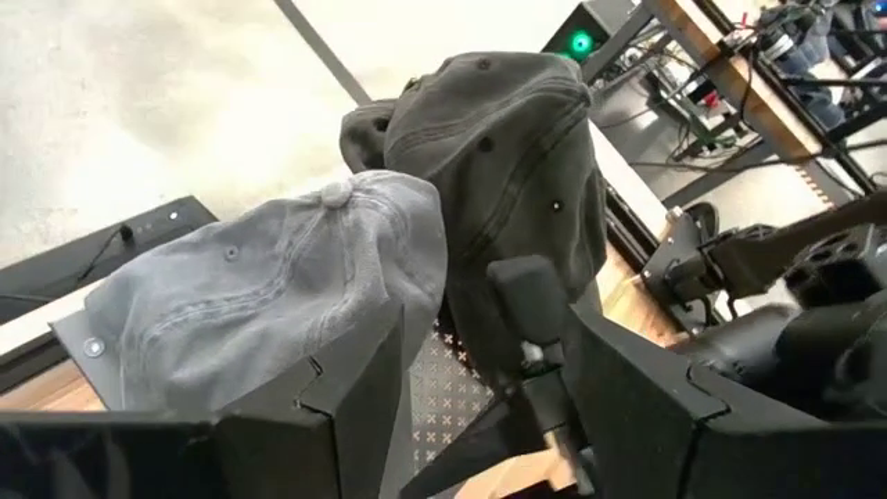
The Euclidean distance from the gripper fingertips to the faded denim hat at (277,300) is 5 inches.
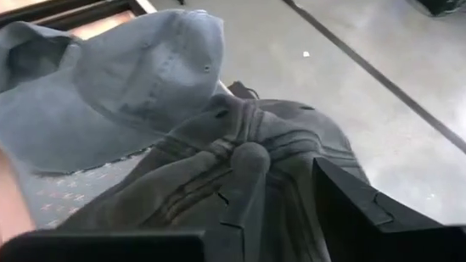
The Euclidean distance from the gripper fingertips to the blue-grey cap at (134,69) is 7 inches.
